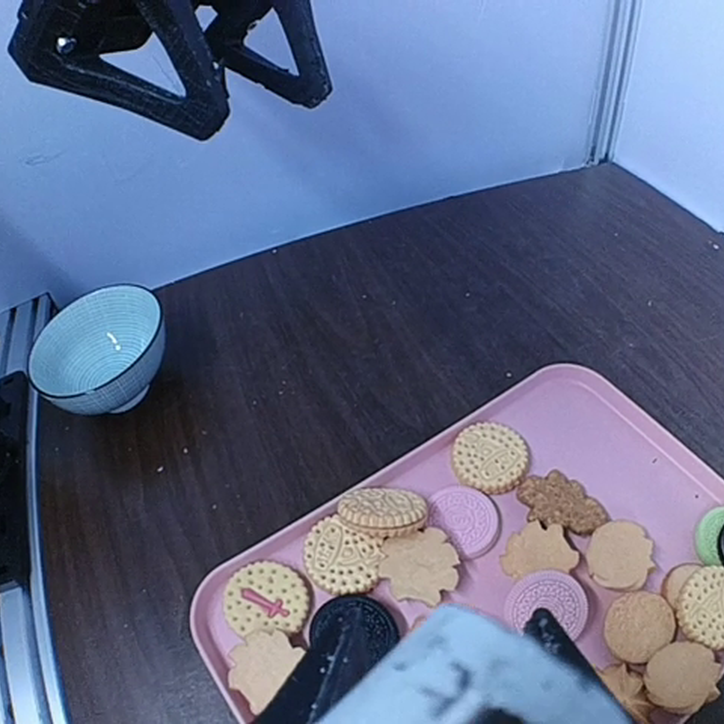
Relative to the jaws, the side-to-side position of the pink tray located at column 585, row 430 is ten centimetres to the right.
Depth-wise, along the approach, the pink tray lies in front of the fingers by twenty-two centimetres.
